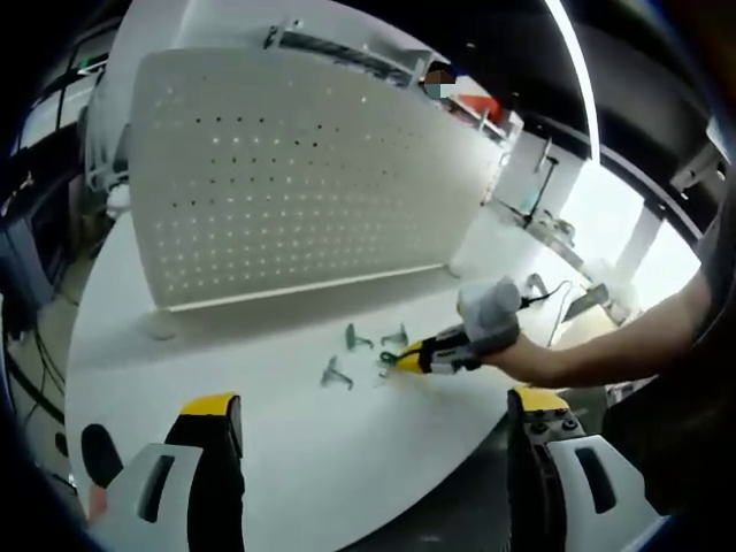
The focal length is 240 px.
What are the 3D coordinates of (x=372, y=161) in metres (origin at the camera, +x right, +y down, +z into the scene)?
(0.001, -0.183, 0.342)

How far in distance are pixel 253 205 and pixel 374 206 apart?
0.202m

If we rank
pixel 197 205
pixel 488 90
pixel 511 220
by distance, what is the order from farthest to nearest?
pixel 488 90, pixel 511 220, pixel 197 205

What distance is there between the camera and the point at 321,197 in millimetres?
339

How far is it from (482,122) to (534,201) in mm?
1819

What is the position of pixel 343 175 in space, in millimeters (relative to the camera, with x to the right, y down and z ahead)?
(-41, -155, 333)

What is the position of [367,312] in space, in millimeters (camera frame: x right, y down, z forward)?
(-8, 56, 446)

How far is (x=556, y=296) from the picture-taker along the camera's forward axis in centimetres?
83.6

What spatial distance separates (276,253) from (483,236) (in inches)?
40.34

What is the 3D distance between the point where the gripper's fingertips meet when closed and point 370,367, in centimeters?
24.0

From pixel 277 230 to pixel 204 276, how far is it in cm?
13.4

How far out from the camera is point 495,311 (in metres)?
0.231

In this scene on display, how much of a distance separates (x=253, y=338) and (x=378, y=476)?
0.837ft

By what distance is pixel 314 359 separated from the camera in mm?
334

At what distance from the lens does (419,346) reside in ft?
1.134

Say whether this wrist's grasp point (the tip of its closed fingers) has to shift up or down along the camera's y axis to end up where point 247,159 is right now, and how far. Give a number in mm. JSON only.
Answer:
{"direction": "up", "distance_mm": 198}

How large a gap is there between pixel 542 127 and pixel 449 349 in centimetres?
580.3

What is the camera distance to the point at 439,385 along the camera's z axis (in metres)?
0.355

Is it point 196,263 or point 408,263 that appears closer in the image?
point 196,263

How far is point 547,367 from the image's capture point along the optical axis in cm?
21.7

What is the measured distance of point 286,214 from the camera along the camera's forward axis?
326 millimetres

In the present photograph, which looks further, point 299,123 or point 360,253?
point 360,253

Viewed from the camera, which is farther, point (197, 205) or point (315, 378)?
point (315, 378)

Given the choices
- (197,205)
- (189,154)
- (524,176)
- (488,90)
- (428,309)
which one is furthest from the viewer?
(524,176)

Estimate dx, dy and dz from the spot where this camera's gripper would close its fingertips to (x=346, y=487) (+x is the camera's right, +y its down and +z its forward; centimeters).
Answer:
(-2.5, 18.0, 7.7)

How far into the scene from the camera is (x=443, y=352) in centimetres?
30.2

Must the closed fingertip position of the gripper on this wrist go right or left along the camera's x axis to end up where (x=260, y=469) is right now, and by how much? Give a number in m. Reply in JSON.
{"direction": "left", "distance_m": 0.119}
